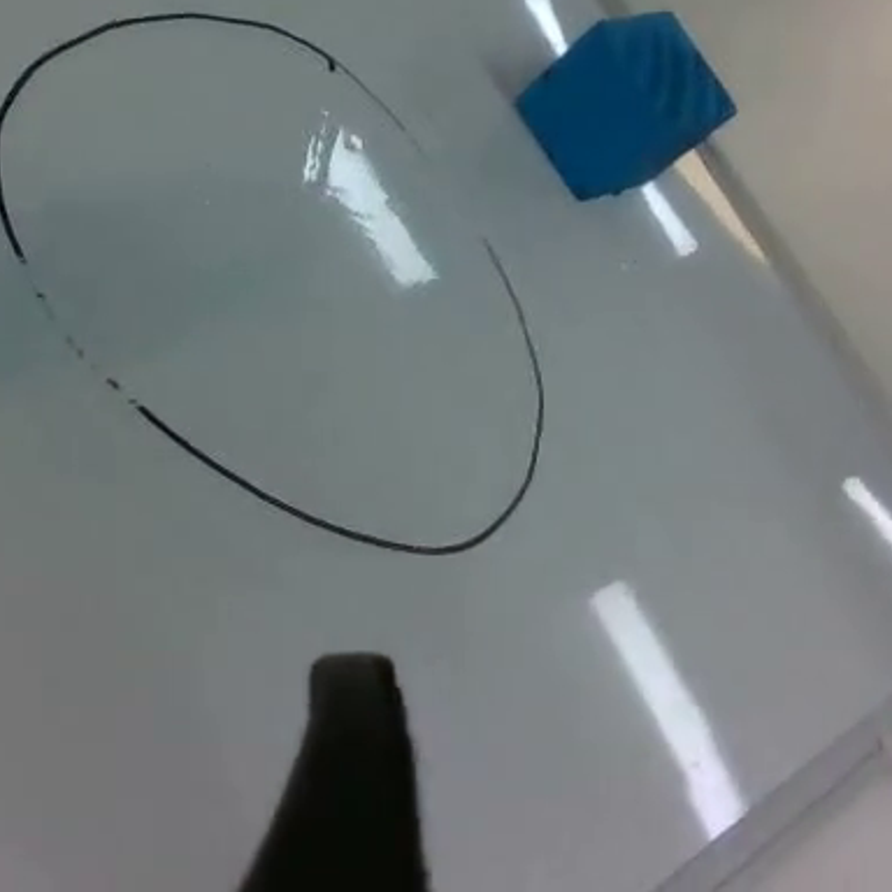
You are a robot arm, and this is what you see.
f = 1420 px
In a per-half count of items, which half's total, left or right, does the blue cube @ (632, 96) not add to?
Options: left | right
left
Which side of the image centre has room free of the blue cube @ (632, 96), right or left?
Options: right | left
left
